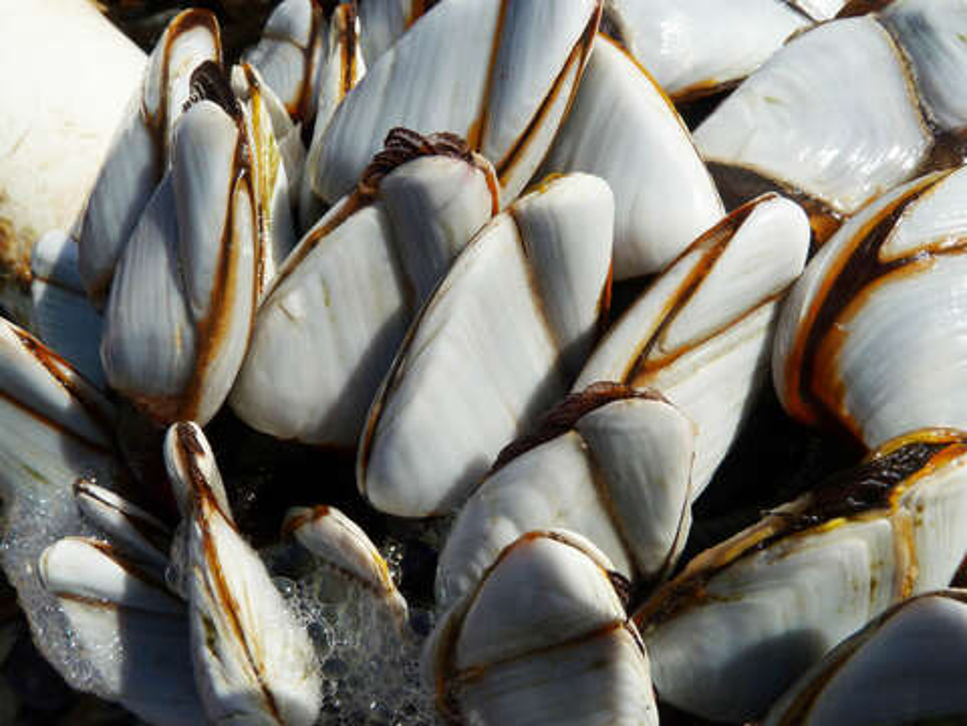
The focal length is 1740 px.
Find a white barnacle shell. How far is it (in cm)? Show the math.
Position in the image: (490, 347)
Edge pixels: (381, 509), (603, 182)
Size in pixels = √((603 - 381)² + (509 - 182)²) = 395 px
Actual size ≈ 3.6 cm
Depth = focal length × actual size / size in pixels = 1740 × 3.6 / 395 = 15.9 cm
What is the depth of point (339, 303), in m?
0.16
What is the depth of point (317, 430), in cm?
16.7
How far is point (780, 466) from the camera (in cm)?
17.1
